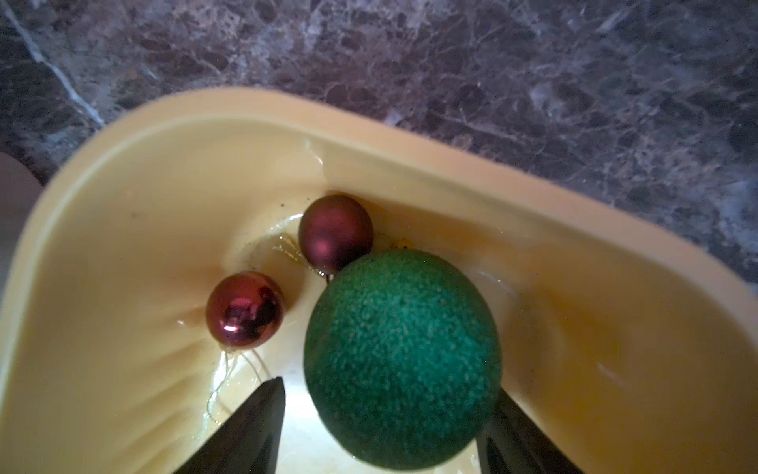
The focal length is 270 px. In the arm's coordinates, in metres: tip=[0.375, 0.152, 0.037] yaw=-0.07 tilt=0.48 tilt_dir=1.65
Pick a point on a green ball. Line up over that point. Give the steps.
Green ball: at (404, 352)
Going straight down, the gripper lands at: (376, 395)
Gap right in the picture ≈ 0.008 m
Gap up in the picture ≈ 0.025 m
Picture right, in the arm's axes = (cos(yaw), sin(yaw)) = (cos(-0.07), sin(-0.07)) = (0.998, -0.070)
Picture up, in the arm's axes = (-sin(yaw), cos(yaw)) = (0.070, 0.998)
Move = gap right × picture right + gap up × picture up = 0.008 × (0.998, -0.070) + 0.025 × (0.070, 0.998) = (0.010, 0.024) m
Target = tip + move = (0.375, 0.152) + (0.010, 0.024) = (0.385, 0.176) m
Length of the move = √(0.010² + 0.024²) = 0.026 m
Lined up before moving (within 0.02 m)? 0.026 ≥ 0.02, so no
